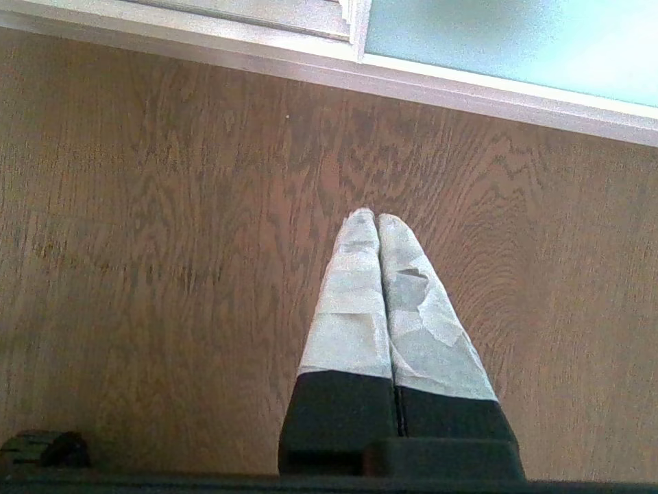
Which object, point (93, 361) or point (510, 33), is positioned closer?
point (510, 33)

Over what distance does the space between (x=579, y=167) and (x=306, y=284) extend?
0.396 meters

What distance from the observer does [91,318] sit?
1.938ft

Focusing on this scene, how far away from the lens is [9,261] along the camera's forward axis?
0.585 metres

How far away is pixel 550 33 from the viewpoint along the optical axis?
384 millimetres

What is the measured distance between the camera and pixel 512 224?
1.923 ft

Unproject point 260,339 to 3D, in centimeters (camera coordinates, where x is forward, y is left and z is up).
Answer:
(59.4, 9.2, -12.4)

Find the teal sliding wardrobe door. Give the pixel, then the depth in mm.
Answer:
[578, 62], 426 mm

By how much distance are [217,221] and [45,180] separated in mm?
231

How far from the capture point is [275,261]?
1.933 ft

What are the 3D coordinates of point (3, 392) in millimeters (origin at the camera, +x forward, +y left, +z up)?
(593, 439, -197)

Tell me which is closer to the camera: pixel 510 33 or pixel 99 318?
pixel 510 33

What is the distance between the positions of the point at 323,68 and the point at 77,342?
1.579 feet

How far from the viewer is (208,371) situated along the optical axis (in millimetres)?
595

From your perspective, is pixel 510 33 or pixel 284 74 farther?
pixel 284 74

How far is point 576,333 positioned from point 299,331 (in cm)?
37.3

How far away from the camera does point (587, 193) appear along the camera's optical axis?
58.4 cm

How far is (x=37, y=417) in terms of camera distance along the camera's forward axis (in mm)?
595
